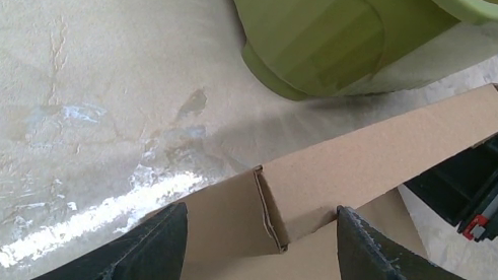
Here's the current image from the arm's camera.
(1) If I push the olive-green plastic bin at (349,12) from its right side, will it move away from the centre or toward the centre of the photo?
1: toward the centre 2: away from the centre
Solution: 1
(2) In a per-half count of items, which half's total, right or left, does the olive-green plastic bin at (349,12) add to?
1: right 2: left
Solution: 1
